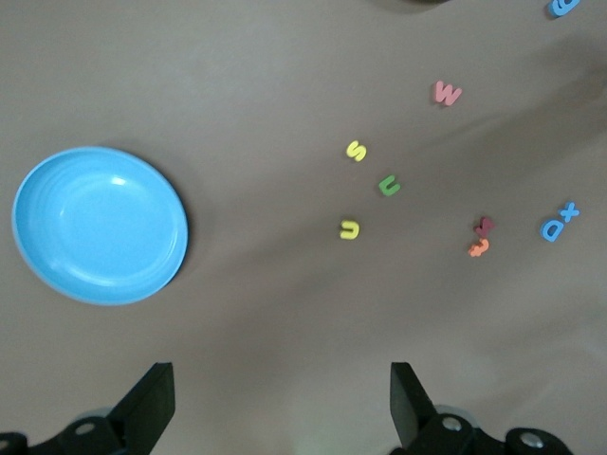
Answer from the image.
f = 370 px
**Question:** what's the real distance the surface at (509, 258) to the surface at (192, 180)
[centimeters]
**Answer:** 47.6

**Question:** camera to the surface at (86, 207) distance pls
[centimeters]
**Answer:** 45.1

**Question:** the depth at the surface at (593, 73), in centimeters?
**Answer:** 49.3

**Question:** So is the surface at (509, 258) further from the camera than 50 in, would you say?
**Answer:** no

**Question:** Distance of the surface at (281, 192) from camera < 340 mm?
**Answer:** no

